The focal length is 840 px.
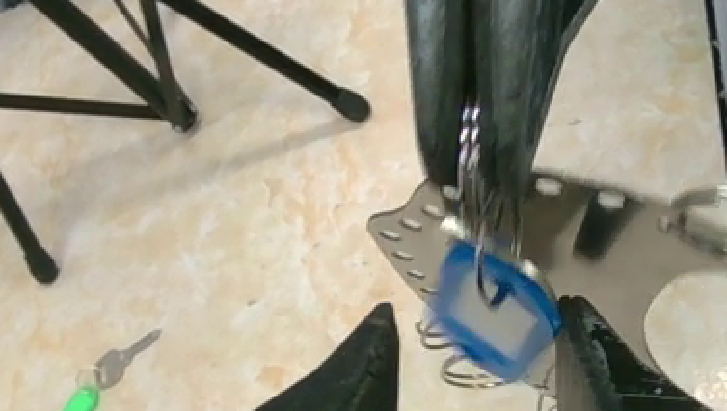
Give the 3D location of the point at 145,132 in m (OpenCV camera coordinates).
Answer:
(-0.171, -0.058, 0.698)

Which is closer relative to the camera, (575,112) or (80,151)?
(575,112)

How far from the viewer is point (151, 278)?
1.997 feet

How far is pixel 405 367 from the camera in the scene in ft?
1.548

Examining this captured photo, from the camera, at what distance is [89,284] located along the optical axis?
25.11 inches

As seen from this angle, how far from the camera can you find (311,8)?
0.674 metres

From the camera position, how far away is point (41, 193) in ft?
2.371

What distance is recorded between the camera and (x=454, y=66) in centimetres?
10.0

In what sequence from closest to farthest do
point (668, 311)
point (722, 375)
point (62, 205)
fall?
1. point (722, 375)
2. point (668, 311)
3. point (62, 205)

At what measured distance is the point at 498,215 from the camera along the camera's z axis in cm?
11.0

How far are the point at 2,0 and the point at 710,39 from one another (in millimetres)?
778

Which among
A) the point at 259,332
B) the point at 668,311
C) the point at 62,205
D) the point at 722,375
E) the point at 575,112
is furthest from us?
the point at 62,205

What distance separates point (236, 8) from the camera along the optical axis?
0.724 m

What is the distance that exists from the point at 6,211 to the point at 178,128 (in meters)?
0.131

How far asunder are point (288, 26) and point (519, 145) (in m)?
0.594

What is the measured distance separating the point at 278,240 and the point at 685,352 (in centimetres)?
27.9

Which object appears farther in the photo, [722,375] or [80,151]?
[80,151]

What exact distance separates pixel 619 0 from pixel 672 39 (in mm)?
52

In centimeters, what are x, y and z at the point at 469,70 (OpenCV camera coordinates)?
(1.3, -1.7, 10.2)

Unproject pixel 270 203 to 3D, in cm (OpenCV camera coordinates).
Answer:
(-6.1, -0.1, 58.8)

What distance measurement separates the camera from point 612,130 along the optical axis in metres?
0.479

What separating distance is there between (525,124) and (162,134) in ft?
1.995
